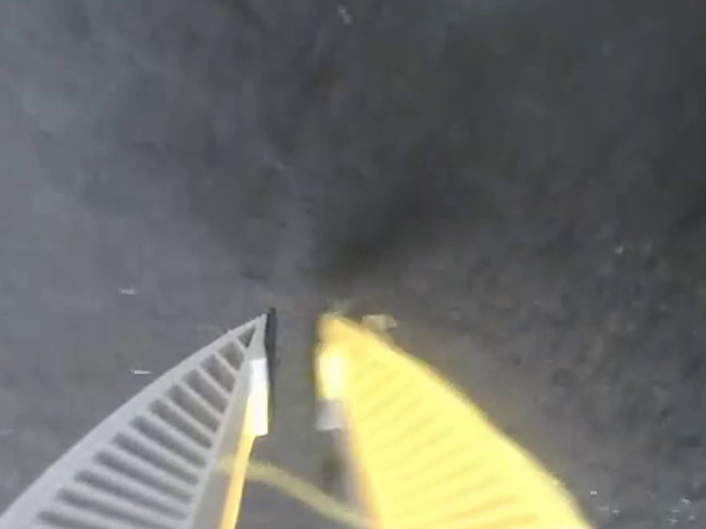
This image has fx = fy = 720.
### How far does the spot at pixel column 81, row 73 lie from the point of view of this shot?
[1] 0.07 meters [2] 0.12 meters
[2] 0.12 meters

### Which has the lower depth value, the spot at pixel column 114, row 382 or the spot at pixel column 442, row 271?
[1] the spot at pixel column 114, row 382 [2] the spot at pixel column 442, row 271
[2] the spot at pixel column 442, row 271

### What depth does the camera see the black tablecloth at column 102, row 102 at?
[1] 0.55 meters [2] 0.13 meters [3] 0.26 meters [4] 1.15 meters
[2] 0.13 meters

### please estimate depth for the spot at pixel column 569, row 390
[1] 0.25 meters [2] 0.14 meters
[2] 0.14 meters

